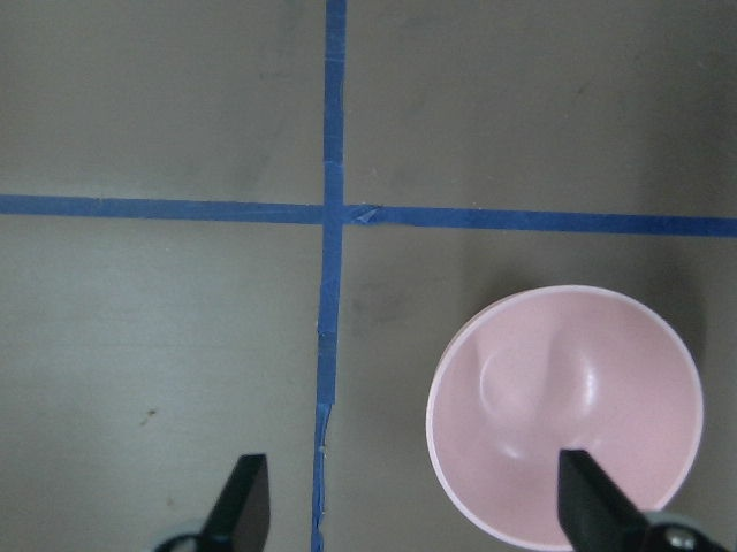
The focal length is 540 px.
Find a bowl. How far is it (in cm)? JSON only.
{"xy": [564, 415], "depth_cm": 28.4}
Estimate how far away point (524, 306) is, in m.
0.27
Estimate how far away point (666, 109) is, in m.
0.27
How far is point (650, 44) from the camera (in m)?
0.27
